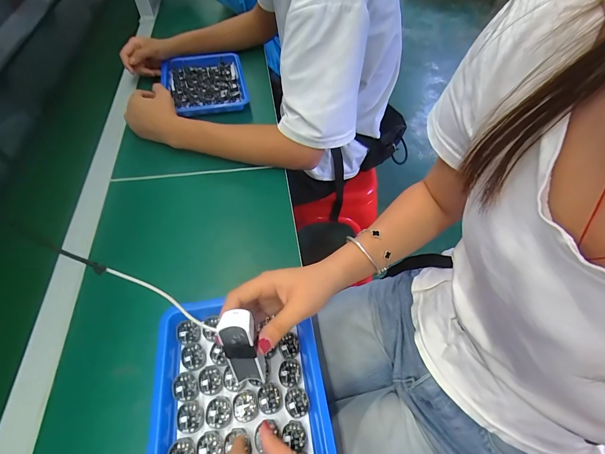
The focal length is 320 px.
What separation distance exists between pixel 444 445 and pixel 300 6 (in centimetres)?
59.8

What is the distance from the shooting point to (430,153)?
5.207 ft

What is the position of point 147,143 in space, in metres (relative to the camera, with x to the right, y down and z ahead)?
(-0.275, -0.148, 0.563)

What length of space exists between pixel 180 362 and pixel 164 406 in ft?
0.14

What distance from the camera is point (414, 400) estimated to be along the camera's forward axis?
44.7cm

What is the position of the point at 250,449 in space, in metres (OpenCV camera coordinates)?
(-0.051, 0.222, 0.317)

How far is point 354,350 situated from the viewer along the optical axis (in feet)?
1.59

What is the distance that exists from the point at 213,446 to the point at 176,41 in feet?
2.54

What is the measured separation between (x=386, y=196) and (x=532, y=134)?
1.40 meters

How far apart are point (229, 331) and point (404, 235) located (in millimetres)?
236

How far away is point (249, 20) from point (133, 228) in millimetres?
552

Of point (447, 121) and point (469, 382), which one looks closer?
point (447, 121)

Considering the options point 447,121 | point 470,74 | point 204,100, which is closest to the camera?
point 470,74

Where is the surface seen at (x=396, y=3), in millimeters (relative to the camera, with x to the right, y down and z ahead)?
(156, -372, 530)

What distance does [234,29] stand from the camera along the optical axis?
74.8cm

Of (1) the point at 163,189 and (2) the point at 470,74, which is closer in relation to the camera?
(2) the point at 470,74

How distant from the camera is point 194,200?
544 millimetres

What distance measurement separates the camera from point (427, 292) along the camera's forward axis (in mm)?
454

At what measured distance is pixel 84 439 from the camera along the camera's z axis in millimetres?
319

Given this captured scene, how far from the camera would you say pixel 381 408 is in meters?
0.46

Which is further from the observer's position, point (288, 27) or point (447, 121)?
point (288, 27)

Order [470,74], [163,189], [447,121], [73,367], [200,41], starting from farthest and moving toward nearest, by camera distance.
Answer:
1. [200,41]
2. [163,189]
3. [73,367]
4. [447,121]
5. [470,74]

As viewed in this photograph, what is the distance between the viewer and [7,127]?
1.41 meters
